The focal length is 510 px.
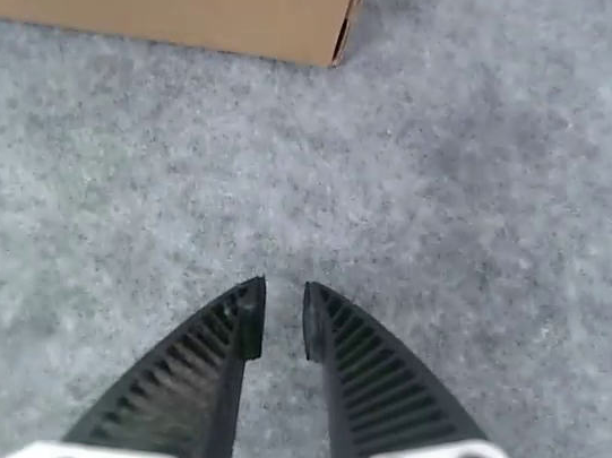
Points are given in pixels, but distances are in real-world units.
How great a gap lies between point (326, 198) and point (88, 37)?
0.090 meters

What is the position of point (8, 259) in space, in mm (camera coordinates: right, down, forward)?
(-83, 8, 145)

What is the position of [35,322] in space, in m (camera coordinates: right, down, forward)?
(-0.073, 0.025, 0.143)

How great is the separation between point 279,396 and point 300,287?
30mm

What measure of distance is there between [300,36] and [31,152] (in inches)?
3.39

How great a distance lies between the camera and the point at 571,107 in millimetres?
168

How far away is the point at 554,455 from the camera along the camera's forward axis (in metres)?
0.145

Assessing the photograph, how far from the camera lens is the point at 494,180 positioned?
16.1cm

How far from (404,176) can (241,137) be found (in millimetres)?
52

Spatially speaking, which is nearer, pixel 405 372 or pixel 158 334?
pixel 405 372

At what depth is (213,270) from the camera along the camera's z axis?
0.149 m

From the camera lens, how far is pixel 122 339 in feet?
0.470

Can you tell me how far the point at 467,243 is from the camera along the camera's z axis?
6.13 inches

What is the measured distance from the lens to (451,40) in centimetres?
17.1

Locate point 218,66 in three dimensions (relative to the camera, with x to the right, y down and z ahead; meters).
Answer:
(-0.028, -0.052, 0.162)

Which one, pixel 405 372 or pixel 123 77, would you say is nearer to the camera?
pixel 405 372

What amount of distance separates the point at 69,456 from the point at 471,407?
0.110 m

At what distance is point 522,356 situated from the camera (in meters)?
0.150

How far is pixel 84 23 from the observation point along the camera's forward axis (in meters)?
0.156

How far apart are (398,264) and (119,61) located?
0.350 feet
